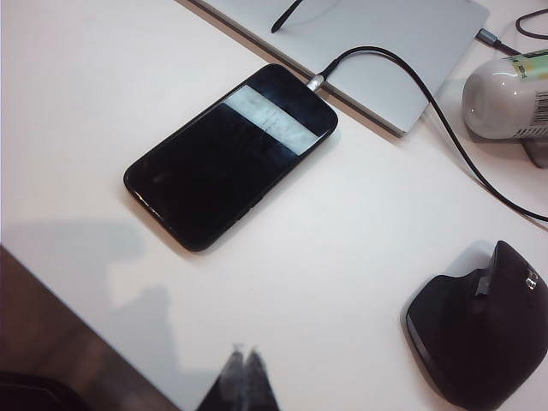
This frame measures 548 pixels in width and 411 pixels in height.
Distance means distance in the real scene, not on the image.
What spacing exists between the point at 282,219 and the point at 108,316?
0.134 m

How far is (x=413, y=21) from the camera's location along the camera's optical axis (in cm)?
39.1

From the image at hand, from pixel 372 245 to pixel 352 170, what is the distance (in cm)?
6.5

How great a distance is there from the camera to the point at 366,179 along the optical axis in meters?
0.321

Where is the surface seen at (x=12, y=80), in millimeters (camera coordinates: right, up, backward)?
(-211, 98, -308)

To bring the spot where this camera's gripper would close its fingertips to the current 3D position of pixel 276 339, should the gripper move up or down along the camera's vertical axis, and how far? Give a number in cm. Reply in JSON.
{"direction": "down", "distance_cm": 5.2}

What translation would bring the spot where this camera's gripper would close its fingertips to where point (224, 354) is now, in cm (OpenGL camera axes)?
(-2.6, -5.8, -15.3)

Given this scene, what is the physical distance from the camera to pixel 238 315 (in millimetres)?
260

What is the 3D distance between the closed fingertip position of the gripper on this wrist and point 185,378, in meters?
0.167

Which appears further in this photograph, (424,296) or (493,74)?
(493,74)

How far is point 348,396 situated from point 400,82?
10.41 inches

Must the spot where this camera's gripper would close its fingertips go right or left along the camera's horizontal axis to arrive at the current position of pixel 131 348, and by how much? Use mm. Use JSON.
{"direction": "left", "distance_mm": 82}

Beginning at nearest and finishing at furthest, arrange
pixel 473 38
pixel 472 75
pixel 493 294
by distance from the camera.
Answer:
pixel 493 294
pixel 472 75
pixel 473 38

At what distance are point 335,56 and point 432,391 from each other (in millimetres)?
282

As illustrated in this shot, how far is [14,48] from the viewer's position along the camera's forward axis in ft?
1.053

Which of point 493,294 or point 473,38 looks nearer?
point 493,294

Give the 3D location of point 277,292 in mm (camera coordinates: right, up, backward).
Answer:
(-1, -61, -271)

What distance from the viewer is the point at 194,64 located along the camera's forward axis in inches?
13.48

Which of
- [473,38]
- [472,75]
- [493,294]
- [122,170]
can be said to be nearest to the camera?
[493,294]

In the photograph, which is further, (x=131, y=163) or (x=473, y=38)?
(x=473, y=38)

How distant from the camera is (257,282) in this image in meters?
0.271

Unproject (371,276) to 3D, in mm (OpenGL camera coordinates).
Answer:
(68, -53, -286)

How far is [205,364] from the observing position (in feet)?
0.803

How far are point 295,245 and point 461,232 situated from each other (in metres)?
0.136

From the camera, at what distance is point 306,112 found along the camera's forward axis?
12.55 inches

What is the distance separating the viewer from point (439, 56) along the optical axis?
1.237ft

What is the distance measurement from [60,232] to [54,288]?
3.8 centimetres
